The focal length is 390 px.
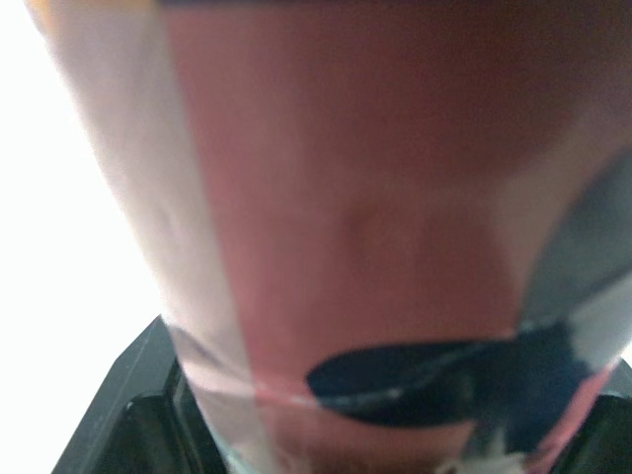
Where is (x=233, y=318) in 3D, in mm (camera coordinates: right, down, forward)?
(-13, 12, 60)

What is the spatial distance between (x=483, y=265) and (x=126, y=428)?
59mm

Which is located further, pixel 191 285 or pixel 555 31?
pixel 191 285

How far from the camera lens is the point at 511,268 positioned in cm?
5.7

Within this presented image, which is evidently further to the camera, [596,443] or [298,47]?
[596,443]

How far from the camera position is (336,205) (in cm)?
4.9

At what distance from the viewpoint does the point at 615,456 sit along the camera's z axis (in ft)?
0.20

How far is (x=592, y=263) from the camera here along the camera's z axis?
60 millimetres

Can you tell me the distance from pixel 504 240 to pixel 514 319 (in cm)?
1.6

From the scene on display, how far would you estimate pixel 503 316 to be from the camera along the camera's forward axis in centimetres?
6.0

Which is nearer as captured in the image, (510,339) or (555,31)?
(555,31)

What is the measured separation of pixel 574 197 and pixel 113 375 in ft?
0.25

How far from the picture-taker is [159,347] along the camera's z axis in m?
0.07

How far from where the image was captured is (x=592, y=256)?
6.0 centimetres

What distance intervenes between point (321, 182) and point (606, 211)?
4.3cm

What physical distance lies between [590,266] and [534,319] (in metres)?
0.01

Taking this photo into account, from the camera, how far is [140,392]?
0.06 m

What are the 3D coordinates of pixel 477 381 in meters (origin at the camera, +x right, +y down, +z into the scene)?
(0.025, 0.022, 0.061)

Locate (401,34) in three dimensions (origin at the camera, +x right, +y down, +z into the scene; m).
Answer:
(0.009, -0.022, 0.041)

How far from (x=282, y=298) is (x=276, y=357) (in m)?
0.01

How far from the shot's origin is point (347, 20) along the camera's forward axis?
43mm
